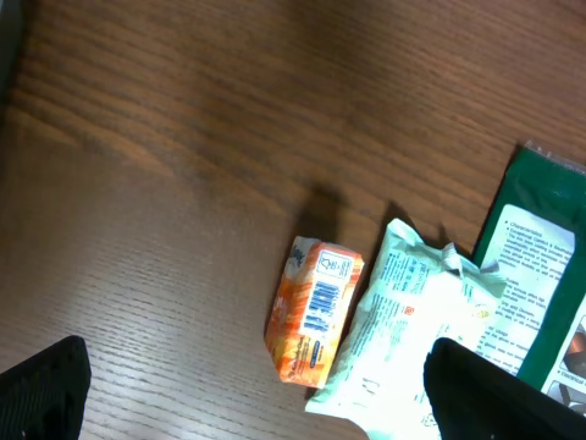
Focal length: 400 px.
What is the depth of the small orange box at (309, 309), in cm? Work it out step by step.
True span ≈ 7.4 cm
Opposite edges: (287, 381), (330, 245)
Span in pixels = √((330 − 287)² + (381 − 245)²) = 143 px
Depth = focal length × true span ÷ span in pixels = 400 × 7.4 ÷ 143 = 20.7 cm
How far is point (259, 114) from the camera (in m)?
0.251
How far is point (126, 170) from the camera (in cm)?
24.3
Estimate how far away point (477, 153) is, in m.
0.266
